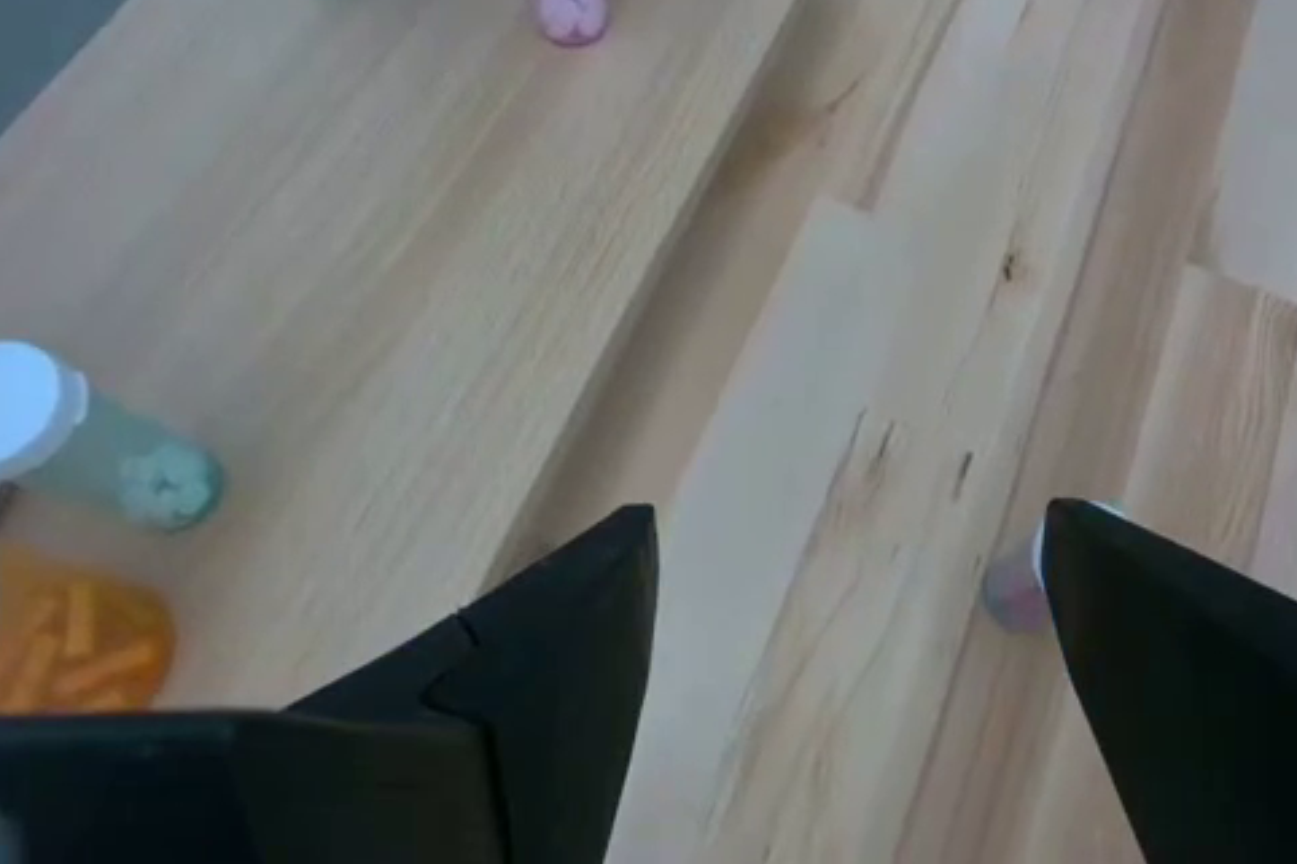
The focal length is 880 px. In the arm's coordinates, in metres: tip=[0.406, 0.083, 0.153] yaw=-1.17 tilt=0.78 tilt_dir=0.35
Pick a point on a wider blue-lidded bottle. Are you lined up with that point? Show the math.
Wider blue-lidded bottle: at (12, 421)
Going straight down, the gripper lands at: (780, 682)
Offset right in the image ≈ -0.152 m
Offset up in the image ≈ 0.034 m
Image right, in the arm's axes = (cos(yaw), sin(yaw)) = (cos(-1.17), sin(-1.17)) = (0.390, -0.921)
Image up, in the arm's axes = (-sin(yaw), cos(yaw)) = (0.921, 0.390)
Move = offset right · image right + offset up · image up = -0.152 · (0.390, -0.921) + 0.034 · (0.921, 0.390) = (-0.028, 0.153) m
Goal = tip + move = (0.406, 0.083) + (-0.028, 0.153) = (0.378, 0.236) m
Length of the move = √((-0.028)² + 0.153²) = 0.156 m
Lined up (within 0.02 m)? 0.156 ≥ 0.02, so no
